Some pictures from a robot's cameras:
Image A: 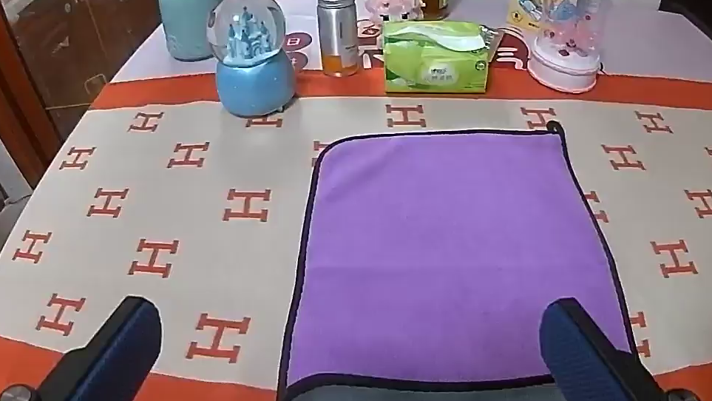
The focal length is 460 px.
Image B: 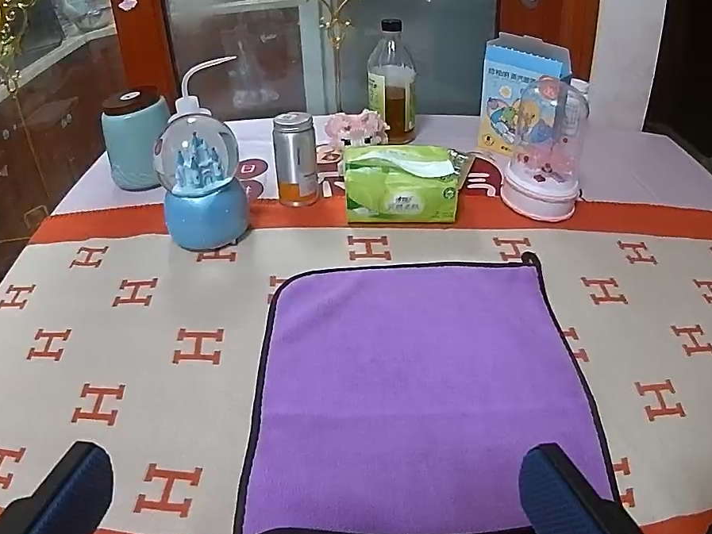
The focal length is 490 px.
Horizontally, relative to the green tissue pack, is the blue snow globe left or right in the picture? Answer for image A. left
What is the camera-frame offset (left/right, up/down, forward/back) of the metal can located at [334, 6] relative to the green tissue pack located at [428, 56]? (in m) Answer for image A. 0.12 left / 0.07 up / 0.02 forward
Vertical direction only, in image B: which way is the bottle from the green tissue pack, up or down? up
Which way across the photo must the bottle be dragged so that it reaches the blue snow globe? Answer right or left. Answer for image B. left
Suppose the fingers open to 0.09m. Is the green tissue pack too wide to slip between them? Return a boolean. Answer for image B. True
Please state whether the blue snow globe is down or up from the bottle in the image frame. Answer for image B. down
